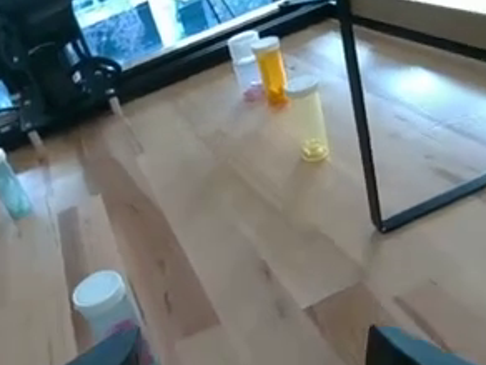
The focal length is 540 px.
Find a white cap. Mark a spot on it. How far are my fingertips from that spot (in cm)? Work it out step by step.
Where the fingertips would meet: pixel (264, 344), depth ~ 10.9 cm
White cap: pixel (99, 292), depth ~ 27.0 cm
Ahead = object depth - fingertip depth = 27.0 - 10.9 = 16.1 cm
Right of the fingertips ~ -6.7 cm
Down from the fingertips ~ 0.1 cm
Distance = sqrt(ahead**2 + right**2 + down**2) = sqrt(16.1**2 + (-6.7)**2 + 0.1**2) = 17.4 cm
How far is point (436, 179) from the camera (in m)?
0.366
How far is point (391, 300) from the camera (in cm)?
29.1
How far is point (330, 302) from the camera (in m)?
0.305
